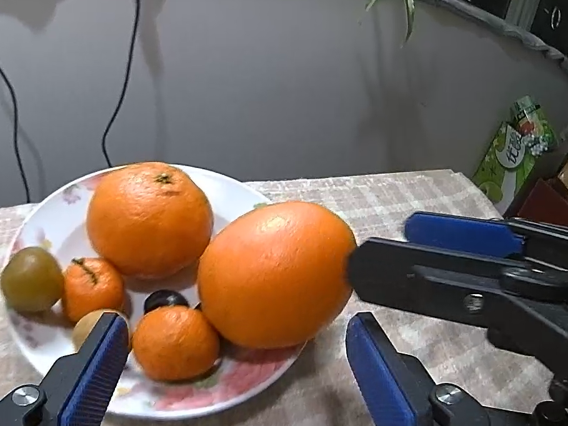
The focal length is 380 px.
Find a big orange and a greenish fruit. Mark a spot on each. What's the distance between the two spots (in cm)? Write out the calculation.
Big orange: at (277, 275), depth ≈ 15.0 cm
Greenish fruit: at (31, 279), depth ≈ 16.0 cm
Difference in the image plane ≈ 11.2 cm
Depth difference = 16.0 − 15.0 = 1.0 cm
Straight-line distance = √(difference in the image plane² + depth difference²) = √(11.2² + 1.0²) = 11.2 cm
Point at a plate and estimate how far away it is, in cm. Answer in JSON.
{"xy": [183, 403], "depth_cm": 15.1}
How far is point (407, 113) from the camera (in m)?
0.565
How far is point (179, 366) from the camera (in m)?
0.157
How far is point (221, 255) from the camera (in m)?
0.158
